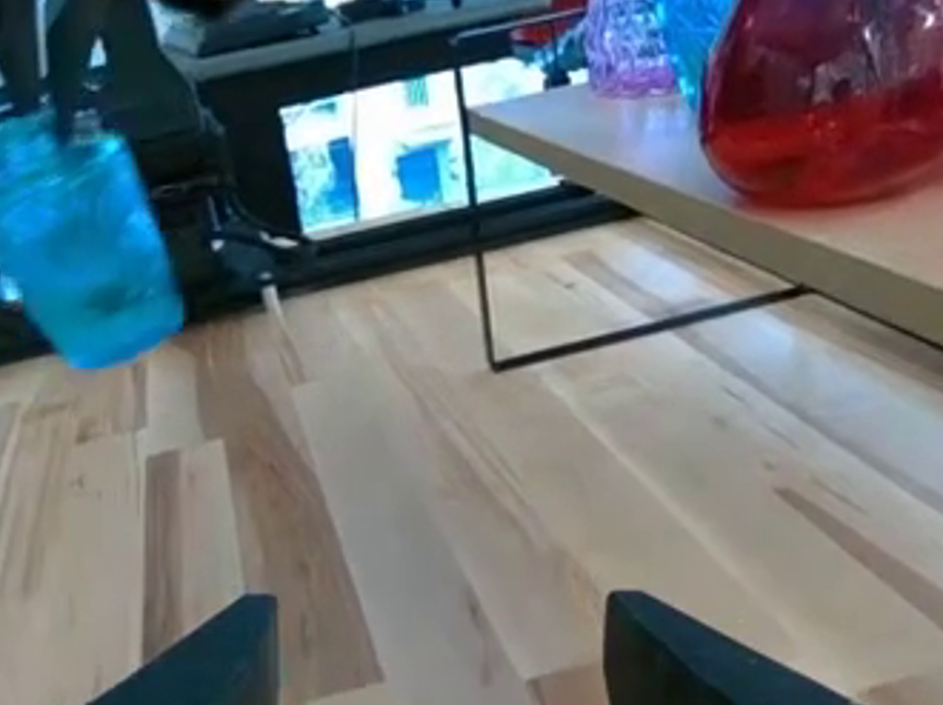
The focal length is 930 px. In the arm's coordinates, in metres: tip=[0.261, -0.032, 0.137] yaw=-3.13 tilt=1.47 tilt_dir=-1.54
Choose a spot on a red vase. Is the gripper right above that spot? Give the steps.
Red vase: at (847, 81)
Going straight down, the gripper lands: below the picture
Gap right in the picture ~ 0.110 m
Gap up in the picture ~ 0.145 m
Picture right, in the arm's axes = (cos(yaw), sin(yaw)) = (cos(-3.13), sin(-3.13)) = (-1.000, -0.012)
Picture up, in the arm's axes = (-sin(yaw), cos(yaw)) = (0.012, -1.000)
Move = gap right * picture right + gap up * picture up = 0.110 * (-1.000, -0.012) + 0.145 * (0.012, -1.000) = (-0.108, -0.146) m
New position = tip + move = (0.261, -0.032) + (-0.108, -0.146) = (0.153, -0.178) m
Distance to move = sqrt((-0.108)**2 + (-0.146)**2) = 0.182 m
Lined up (within 0.02 m)? 0.182 >= 0.02, so no
